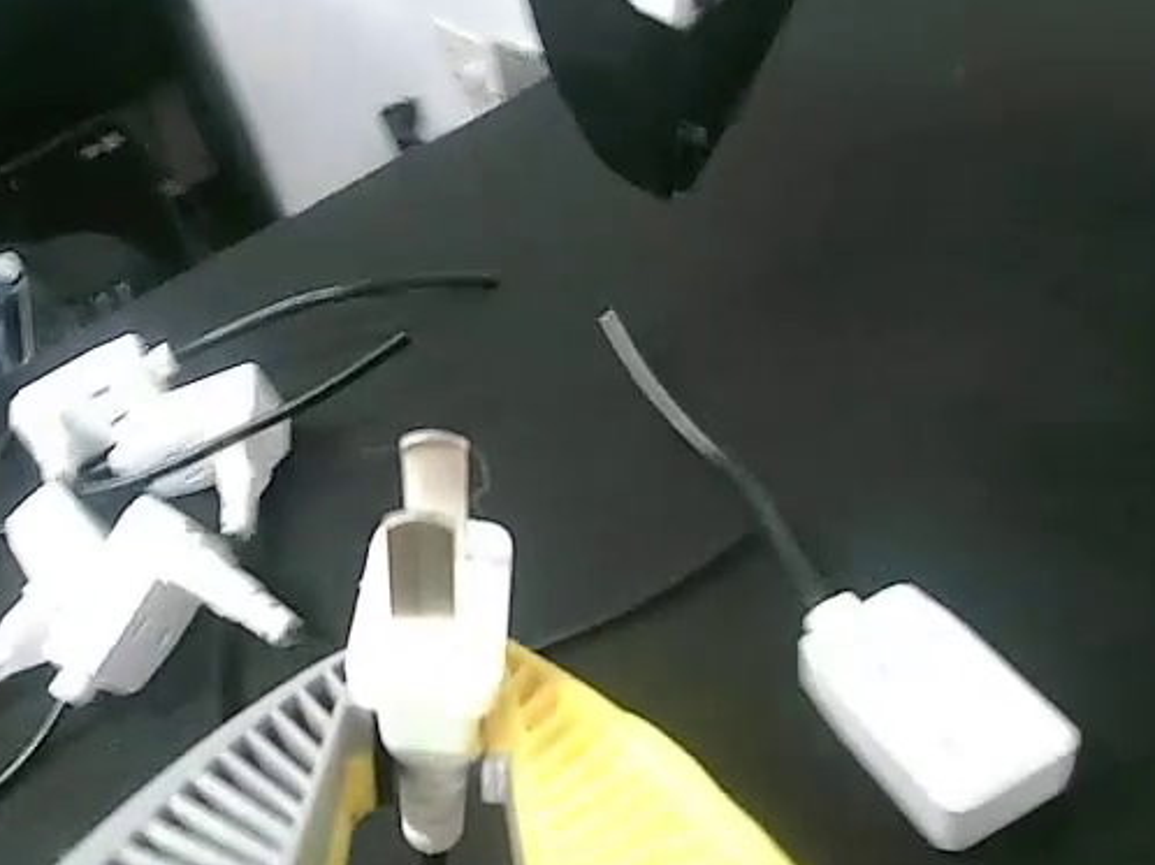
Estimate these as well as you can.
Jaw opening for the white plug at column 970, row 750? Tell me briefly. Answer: Maybe 3.4 centimetres.
